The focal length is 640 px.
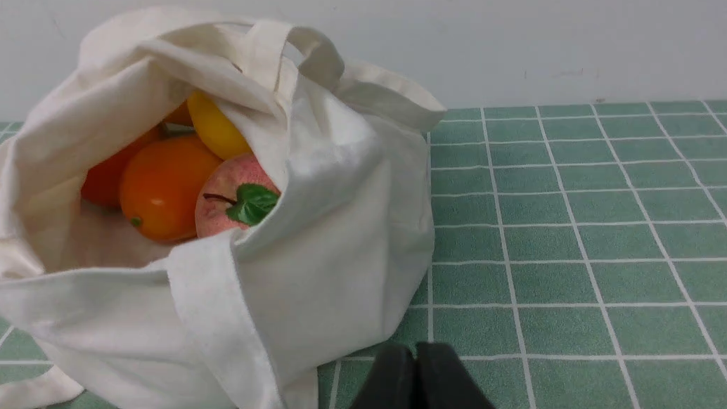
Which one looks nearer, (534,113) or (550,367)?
(550,367)

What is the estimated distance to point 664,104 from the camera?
532 mm

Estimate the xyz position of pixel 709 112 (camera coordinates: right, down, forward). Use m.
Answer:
(0.284, -0.076, 0.520)

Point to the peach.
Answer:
(232, 181)

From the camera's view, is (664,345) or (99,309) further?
(664,345)

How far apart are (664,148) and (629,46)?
0.300 feet

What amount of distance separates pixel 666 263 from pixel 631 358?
0.085 meters

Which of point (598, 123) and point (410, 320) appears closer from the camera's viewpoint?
point (410, 320)

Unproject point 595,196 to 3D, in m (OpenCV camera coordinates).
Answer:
(0.154, -0.005, 0.420)

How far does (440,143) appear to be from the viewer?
0.487 metres

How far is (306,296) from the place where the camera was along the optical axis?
0.844ft

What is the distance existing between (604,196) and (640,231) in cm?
4.0

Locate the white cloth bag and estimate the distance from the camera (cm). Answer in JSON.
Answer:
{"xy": [330, 242], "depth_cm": 25.7}

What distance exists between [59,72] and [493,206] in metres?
0.403

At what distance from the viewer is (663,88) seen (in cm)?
52.6

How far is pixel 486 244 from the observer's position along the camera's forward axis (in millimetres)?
382

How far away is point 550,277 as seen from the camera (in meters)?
0.354

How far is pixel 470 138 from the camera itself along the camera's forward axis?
49.1 cm

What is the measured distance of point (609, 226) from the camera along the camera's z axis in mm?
393
